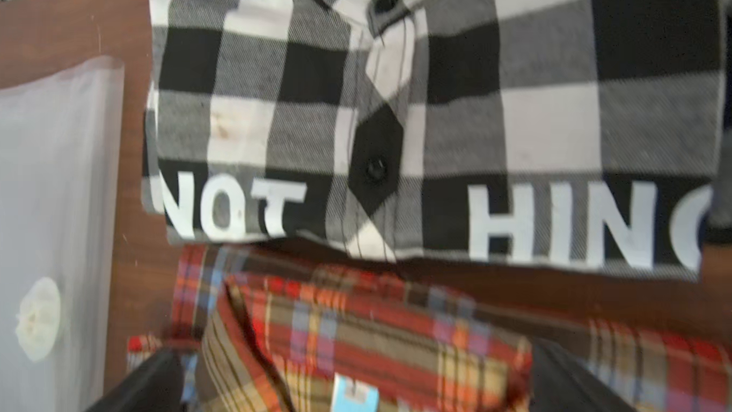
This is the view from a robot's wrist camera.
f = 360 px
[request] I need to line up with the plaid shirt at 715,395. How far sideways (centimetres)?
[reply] 14.5cm right, approximately.
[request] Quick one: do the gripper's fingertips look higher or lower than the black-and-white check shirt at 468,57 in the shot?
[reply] In the shot, the gripper's fingertips appear lower than the black-and-white check shirt at 468,57.
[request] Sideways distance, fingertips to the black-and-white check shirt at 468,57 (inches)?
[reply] Close to 2.8in right.
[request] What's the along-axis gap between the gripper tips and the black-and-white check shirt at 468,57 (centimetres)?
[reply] Still 12.7cm.
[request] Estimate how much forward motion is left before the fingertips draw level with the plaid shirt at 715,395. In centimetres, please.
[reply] Around 2.3cm to go.
